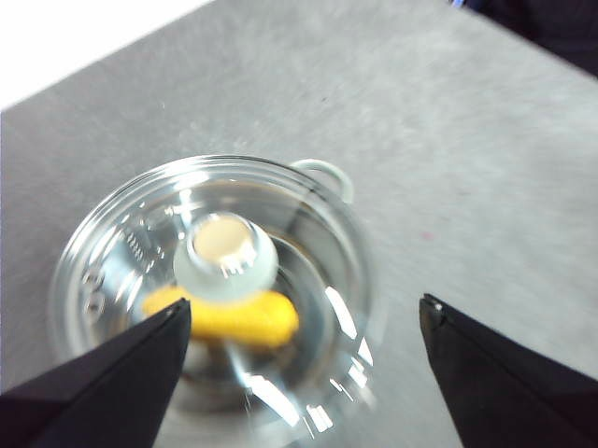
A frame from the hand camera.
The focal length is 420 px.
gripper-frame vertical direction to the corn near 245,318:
down
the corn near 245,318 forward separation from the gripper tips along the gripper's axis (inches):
7.5
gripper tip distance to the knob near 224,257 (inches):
5.9
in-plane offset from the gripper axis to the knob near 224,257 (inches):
left: 2.1, down: 1.7
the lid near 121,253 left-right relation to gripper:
left
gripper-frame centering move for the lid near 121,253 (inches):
left: 5.9, down: 2.8
